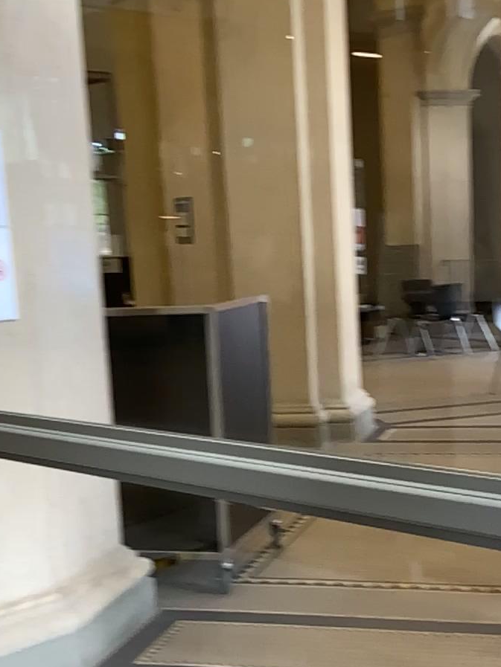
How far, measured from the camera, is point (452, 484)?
4.31 feet

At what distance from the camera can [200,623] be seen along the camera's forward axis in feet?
14.5

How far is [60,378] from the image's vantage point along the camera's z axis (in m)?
4.19

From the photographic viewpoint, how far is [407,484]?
135 centimetres

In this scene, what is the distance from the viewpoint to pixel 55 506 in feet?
13.6

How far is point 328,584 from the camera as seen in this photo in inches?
188

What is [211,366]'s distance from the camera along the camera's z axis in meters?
4.88
